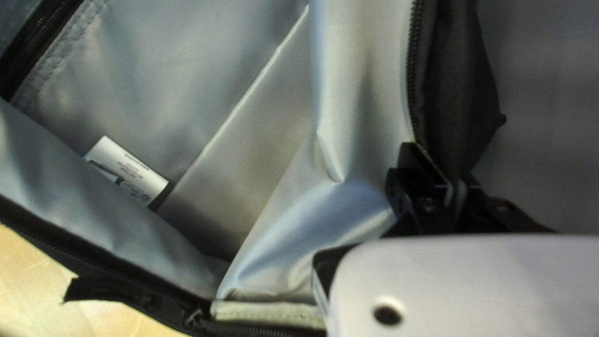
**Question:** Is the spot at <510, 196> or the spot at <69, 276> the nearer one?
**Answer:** spot at <69, 276>

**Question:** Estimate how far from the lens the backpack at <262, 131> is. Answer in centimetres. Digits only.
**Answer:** 23.6

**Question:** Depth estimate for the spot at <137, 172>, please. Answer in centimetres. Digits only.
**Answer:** 22.0

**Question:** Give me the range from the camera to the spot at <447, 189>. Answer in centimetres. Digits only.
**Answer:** 12.8

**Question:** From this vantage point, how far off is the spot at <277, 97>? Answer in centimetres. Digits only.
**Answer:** 23.4

